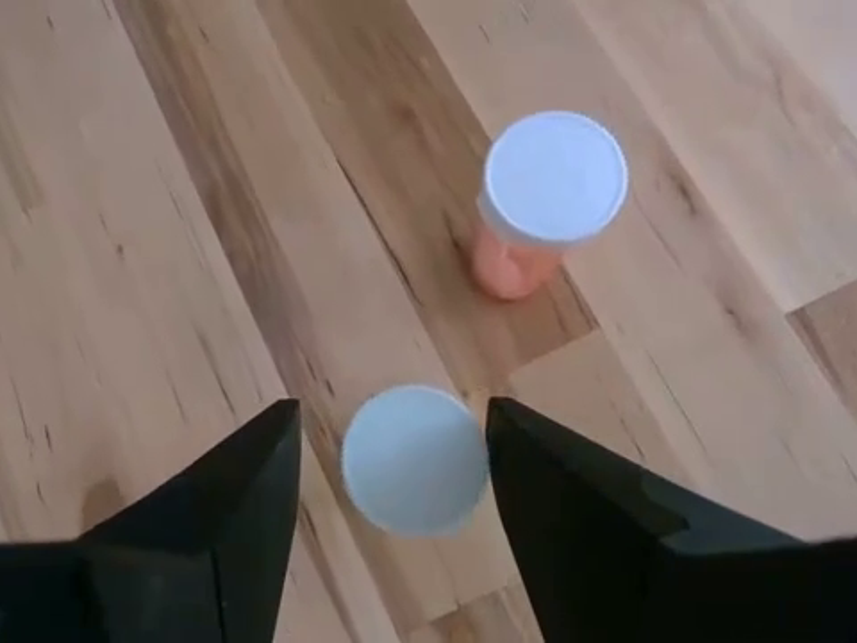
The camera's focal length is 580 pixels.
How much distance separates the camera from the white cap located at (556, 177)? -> ~4.1 in.
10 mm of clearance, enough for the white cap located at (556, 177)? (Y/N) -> N.
